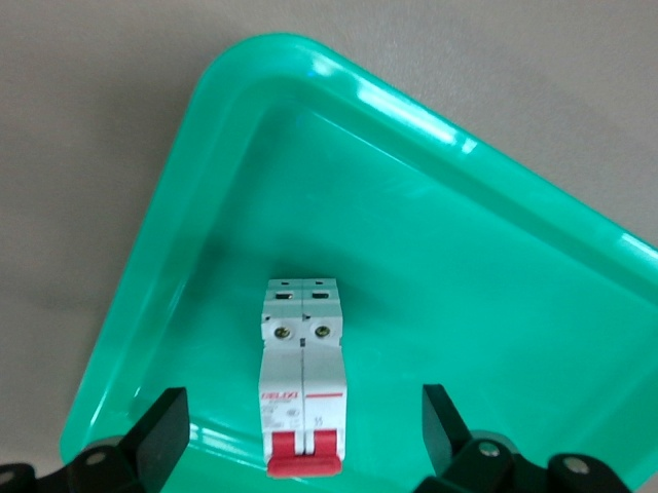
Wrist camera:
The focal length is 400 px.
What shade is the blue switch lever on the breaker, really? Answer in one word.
Red
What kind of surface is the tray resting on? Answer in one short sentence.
It is resting on a plain greyish-beige surface.
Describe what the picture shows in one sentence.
A white circuit breaker with a red switch lies in a shiny green tray, with two black gripper fingers at the bottom edge of the view.
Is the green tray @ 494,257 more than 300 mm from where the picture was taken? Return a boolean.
False
